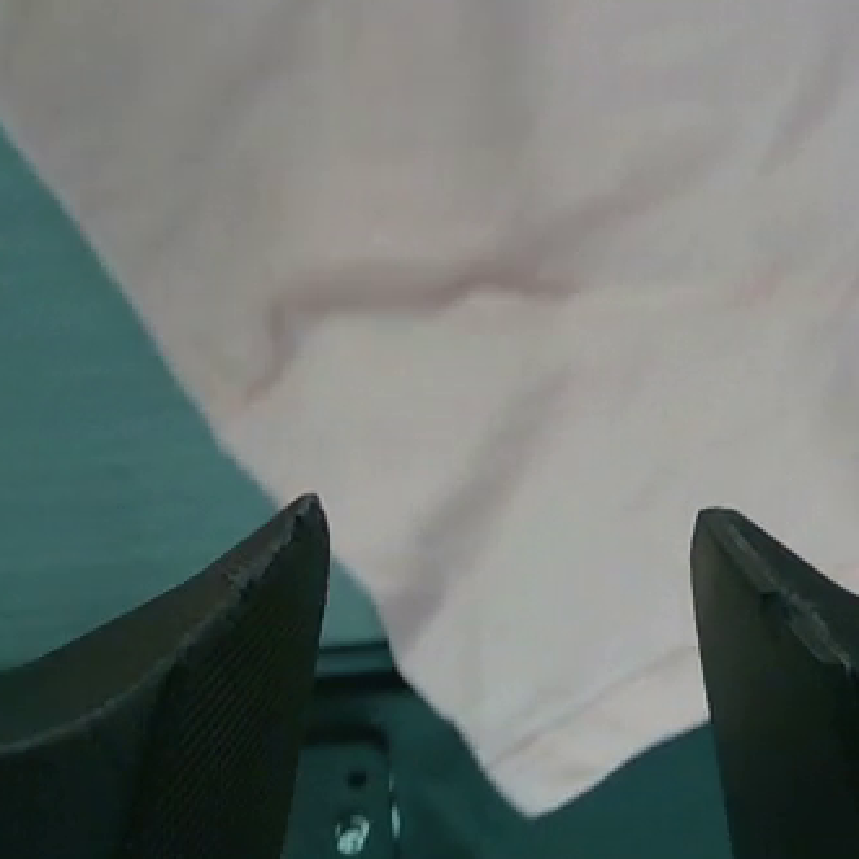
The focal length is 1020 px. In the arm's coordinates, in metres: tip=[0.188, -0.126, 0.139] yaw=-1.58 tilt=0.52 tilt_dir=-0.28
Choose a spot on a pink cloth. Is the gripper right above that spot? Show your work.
Pink cloth: pixel (574, 162)
Where the gripper would land: (443, 287)
Error right in the picture ≈ 0.035 m
Error up in the picture ≈ 0.032 m
Picture right, in the arm's axes = (cos(yaw), sin(yaw)) = (cos(-1.58), sin(-1.58)) = (-0.009, -1.000)
Picture up, in the arm's axes = (-sin(yaw), cos(yaw)) = (1.000, -0.009)
Move = error right * picture right + error up * picture up = 0.035 * (-0.009, -1.000) + 0.032 * (1.000, -0.009) = (0.032, -0.035) m
New position = tip + move = (0.188, -0.126) + (0.032, -0.035) = (0.220, -0.161) m
Length of the move = sqrt(0.032^2 + (-0.035)^2) = 0.047 m
Lined up (within 0.02 m)? 0.047 >= 0.02, so no
